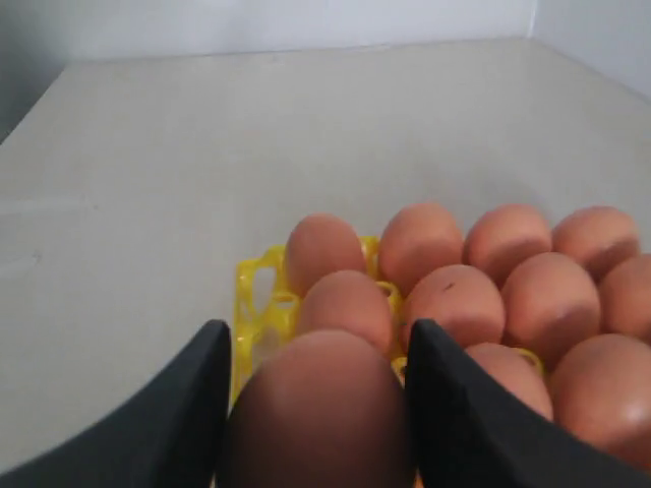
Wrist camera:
Depth comparison of the spot at pixel (188, 237) and the spot at pixel (135, 429): the farther is the spot at pixel (188, 237).
The estimated distance from the spot at pixel (555, 406) to the spot at pixel (60, 426) is 218 mm.
In camera coordinates, the spot at pixel (143, 374) has a depth of 265 mm.
The spot at pixel (627, 64) lies at roughly 599 mm from the camera.
From where the picture was taken, the spot at pixel (395, 447) is about 97 mm away.
In this image, the depth of the spot at pixel (60, 426) is roughly 239 mm.
The depth of the spot at pixel (555, 406) is 186 mm.
The vector from the spot at pixel (188, 237) to the spot at pixel (143, 374) has a length of 124 mm.
